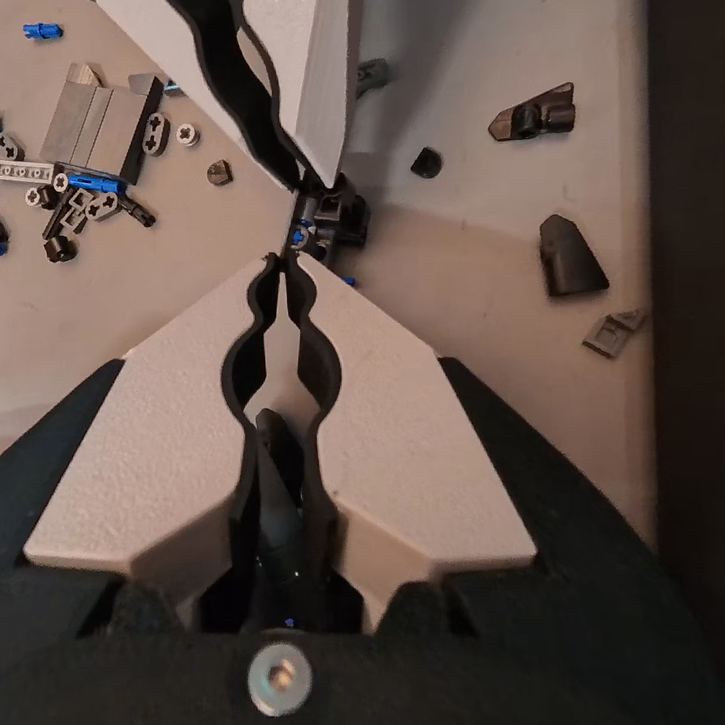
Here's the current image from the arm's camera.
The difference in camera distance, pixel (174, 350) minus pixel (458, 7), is -68 mm.
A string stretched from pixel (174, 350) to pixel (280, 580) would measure 83 mm.
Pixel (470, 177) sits 163 mm from the camera.
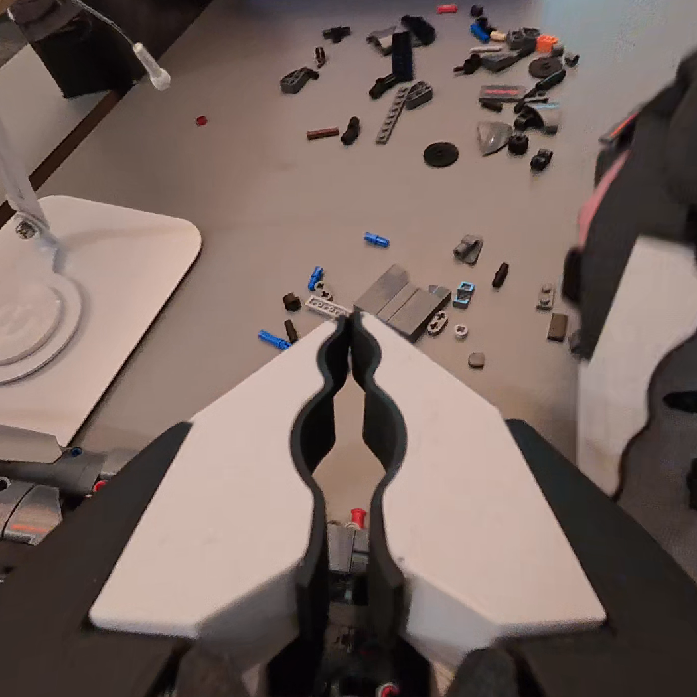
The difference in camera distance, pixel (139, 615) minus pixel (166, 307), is -279 mm.
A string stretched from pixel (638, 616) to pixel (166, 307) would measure 322 mm.
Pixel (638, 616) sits 62 mm from the camera.
